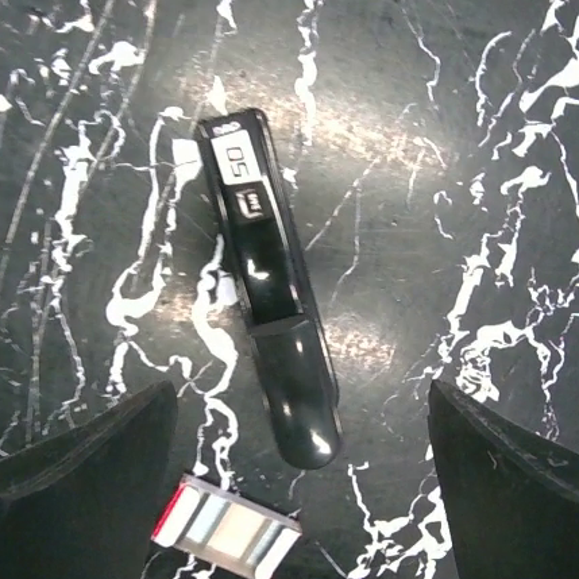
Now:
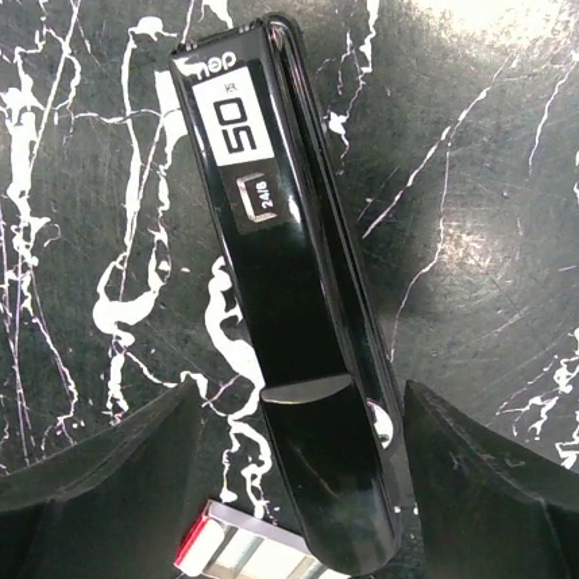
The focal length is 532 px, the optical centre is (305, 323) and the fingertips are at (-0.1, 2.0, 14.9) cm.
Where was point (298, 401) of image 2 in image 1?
[275, 331]
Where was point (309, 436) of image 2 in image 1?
[283, 356]
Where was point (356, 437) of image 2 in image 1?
[313, 356]
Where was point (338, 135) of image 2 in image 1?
[289, 183]
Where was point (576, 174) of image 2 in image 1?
[436, 209]
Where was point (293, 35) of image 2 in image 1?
[265, 121]
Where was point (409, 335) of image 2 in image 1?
[339, 319]
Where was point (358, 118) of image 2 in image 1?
[303, 172]
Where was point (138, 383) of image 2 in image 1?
[136, 368]
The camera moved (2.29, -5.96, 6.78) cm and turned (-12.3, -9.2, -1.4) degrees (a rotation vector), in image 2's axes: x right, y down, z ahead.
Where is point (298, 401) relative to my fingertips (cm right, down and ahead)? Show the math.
Same point in image 1: (275, 331)
Lens distortion: small
Without the rotation = (275, 331) rotated by (12.3, 9.2, 1.4) degrees = (362, 215)
Shift in y = 215 - 401 = -186 px
Pixels from centre = 215 - 323 = -108 px
Depth = (focal length × move down - pixels from centre × move ahead) / shift = (532 × (-5.96) - (-108) × 6.78) / (-186) = (-3170.72 - (-732.24)) / (-186) = -2438.48 / (-186) = 13.1 cm
Right of the camera = (x - centre x) × depth / focal length = (298 - 305) × 13.1 / 532 = -0.2 cm
Down from the camera = (y - centre y) × depth / focal length = (401 - 323) × 13.1 / 532 = 1.9 cm
From the fingertips = (right, down, depth) - fingertips = (-0.2, 1.9, 13.1) - (-0.1, 2.0, 14.9) = (-0.1, -0.1, -1.8) cm
Between the fingers? maybe
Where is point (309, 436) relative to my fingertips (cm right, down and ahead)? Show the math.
Same point in image 1: (283, 356)
Lens distortion: small
Without the rotation = (283, 356) rotated by (12.3, 9.2, 1.4) degrees = (370, 241)
Shift in y = 241 - 436 = -195 px
Pixels from centre = 241 - 323 = -82 px
Depth = (focal length × move down - pixels from centre × move ahead) / shift = (532 × (-5.96) - (-82) × 6.78) / (-195) = (-3170.72 - (-555.96)) / (-195) = -2614.76 / (-195) = 13.4 cm
Right of the camera = (x - centre x) × depth / focal length = (309 - 305) × 13.4 / 532 = 0.1 cm
Down from the camera = (y - centre y) × depth / focal length = (436 - 323) × 13.4 / 532 = 2.8 cm
From the fingertips = (right, down, depth) - fingertips = (0.1, 2.8, 13.4) - (-0.1, 2.0, 14.9) = (0.2, 0.8, -1.5) cm
Between the fingers? yes
